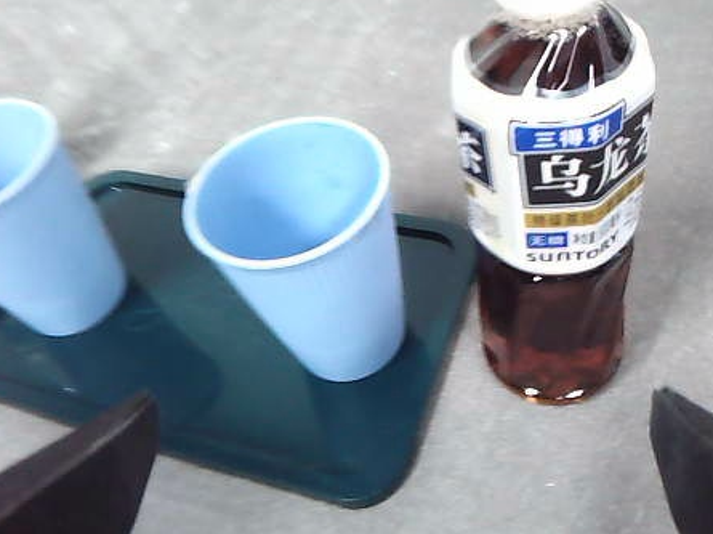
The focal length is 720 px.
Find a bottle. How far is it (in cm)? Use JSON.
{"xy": [553, 84], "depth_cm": 19.9}
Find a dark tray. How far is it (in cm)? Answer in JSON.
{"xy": [242, 411], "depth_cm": 34.4}
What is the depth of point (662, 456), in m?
0.118
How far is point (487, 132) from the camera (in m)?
0.212
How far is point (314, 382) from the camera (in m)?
0.347
